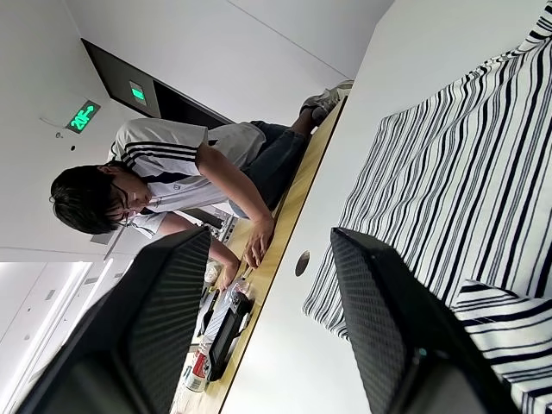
Camera distance of the spot at (249, 125) (mm)? Answer in a sentence.
Looking through the camera, the spot at (249, 125) is about 1150 mm away.
Distance from camera to the spot at (355, 260): does it exceed 60 mm? Yes or no?
Yes.
I need to know: is the spot at (180, 354) over 160 mm from the camera? Yes or no?
No.
please estimate depth for the spot at (501, 109)
Answer in mm. Answer in a sentence.
Looking through the camera, the spot at (501, 109) is about 212 mm away.
Using depth, how far is the spot at (180, 354) from the spot at (355, 260) (mm)? Answer in a sentence.
Between the spot at (180, 354) and the spot at (355, 260), the distance is 58 mm.
distance from camera to the spot at (271, 137) (mm)? Answer in a sentence.
The depth of the spot at (271, 137) is 1114 mm.
How far off is the spot at (203, 183) from whoever took this picture (mm)? Answer in a sentence.
The photo places the spot at (203, 183) at a depth of 978 mm.
So how far away from us is the spot at (316, 109) in this picture (mm)? Answer in a sentence.
The spot at (316, 109) sits 952 mm from the camera.
